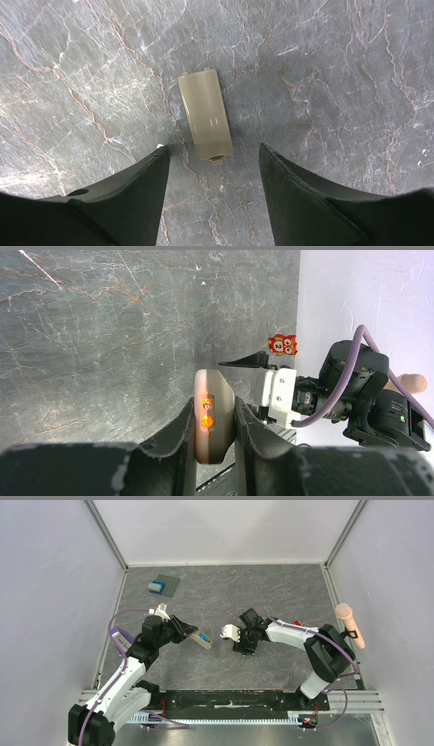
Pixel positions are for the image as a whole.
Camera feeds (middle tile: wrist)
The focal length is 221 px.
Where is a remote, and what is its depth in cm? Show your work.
Location: (220, 384)
Opposite edges: (214, 369), (214, 463)
Apparent size = 463 - 369 = 94 px
True size ≈ 4.8 cm
Depth = focal length × true size / apparent size = 221 × 4.8 / 94 = 11.3 cm
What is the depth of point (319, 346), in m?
0.78
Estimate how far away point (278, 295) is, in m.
0.61
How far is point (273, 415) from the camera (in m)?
0.25
